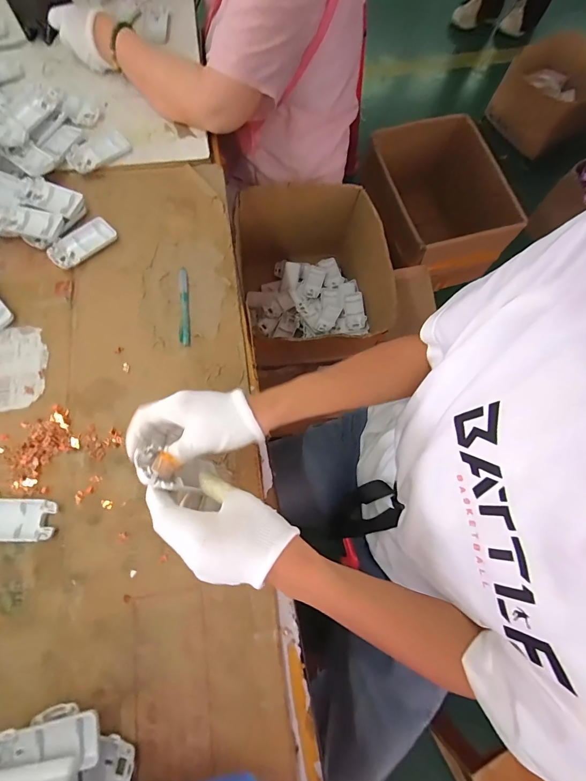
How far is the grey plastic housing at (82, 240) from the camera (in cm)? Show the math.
Edges: (53, 262), (111, 226)
True span across the view ≈ 10.2 cm
Span in the image = √((111 − 53)² + (262 − 226)²) = 68 px
Focal length ≈ 370 px
Depth = focal length × true span / span in the image = 370 × 10.2 / 68 = 55.5 cm
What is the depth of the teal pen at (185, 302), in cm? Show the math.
Edges: (185, 268), (184, 346)
True span across the view ≈ 11.2 cm
Span in the image = √((185 − 184)² + (346 − 268)²) = 78 px
Depth = focal length × true span / span in the image = 370 × 11.2 / 78 = 53.1 cm
